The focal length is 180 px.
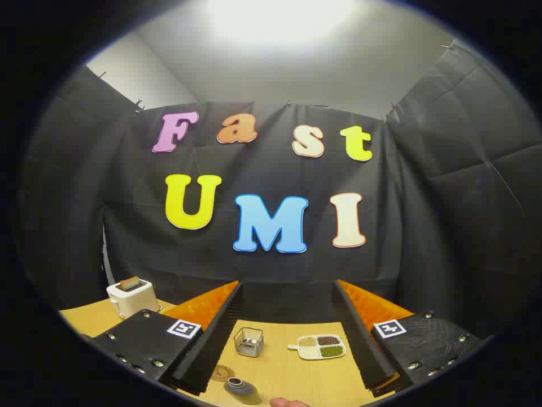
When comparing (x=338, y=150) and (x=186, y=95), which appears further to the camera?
(x=186, y=95)

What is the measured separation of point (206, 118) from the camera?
0.992 m

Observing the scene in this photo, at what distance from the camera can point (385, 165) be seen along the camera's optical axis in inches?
33.47

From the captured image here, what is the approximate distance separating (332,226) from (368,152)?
0.528 meters

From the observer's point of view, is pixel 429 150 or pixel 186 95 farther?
pixel 186 95

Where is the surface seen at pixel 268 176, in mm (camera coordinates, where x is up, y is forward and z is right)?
(147, 879, -14)

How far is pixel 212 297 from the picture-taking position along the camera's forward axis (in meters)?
0.112

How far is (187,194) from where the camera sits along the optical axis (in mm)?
879

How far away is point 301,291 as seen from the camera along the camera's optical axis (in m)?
0.746

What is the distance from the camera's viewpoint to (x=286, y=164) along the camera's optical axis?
892mm

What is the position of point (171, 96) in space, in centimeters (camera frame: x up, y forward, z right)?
(152.0, 166.6, -127.6)

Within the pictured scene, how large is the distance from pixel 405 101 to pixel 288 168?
2.637 ft

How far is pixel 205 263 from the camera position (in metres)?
0.799

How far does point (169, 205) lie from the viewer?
0.871 metres

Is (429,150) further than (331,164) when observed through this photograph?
No

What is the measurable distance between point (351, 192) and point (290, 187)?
0.978 ft

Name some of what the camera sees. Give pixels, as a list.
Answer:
- table [287,372]
- dark bottle [239,387]

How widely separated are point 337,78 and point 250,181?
1893 mm
